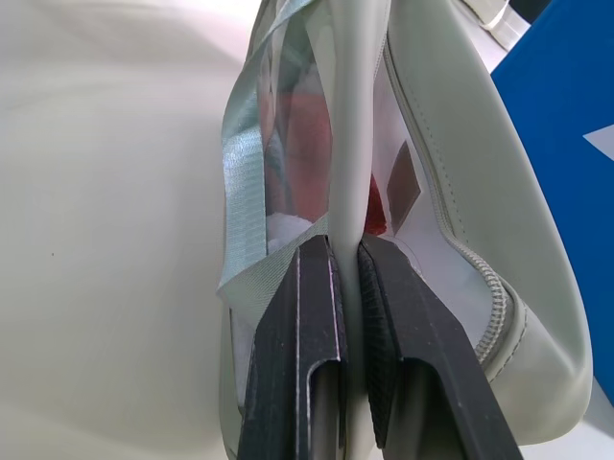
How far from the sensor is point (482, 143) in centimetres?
11.6

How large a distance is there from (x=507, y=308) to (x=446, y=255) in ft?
0.08

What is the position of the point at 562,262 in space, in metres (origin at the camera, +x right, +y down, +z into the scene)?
(0.066, 0.008, 0.095)

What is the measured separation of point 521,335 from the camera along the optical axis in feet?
0.26

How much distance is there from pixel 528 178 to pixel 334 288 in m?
0.07

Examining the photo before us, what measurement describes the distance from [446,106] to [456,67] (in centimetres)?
1.5

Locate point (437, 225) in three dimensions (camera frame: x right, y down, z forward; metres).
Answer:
(0.040, -0.001, 0.111)

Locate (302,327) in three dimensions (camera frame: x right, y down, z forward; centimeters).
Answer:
(0.0, 1.6, 6.1)

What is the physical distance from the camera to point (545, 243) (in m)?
0.10

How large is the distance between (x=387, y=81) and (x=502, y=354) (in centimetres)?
9.6

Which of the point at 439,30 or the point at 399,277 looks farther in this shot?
the point at 439,30

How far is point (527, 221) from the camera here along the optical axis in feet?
0.34

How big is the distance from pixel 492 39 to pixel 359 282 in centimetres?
67.3

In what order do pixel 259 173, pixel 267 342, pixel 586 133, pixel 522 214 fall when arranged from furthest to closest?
pixel 586 133, pixel 259 173, pixel 522 214, pixel 267 342

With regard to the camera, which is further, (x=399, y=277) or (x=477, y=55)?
(x=477, y=55)

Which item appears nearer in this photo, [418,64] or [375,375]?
[375,375]

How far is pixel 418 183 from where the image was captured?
124mm

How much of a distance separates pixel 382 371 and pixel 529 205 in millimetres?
71

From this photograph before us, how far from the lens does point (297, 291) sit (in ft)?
0.22

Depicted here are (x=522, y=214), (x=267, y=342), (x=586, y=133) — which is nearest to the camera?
(x=267, y=342)

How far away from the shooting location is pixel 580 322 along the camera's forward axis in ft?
0.29

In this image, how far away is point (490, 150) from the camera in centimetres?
11.3

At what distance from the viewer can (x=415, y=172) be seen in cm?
12.6
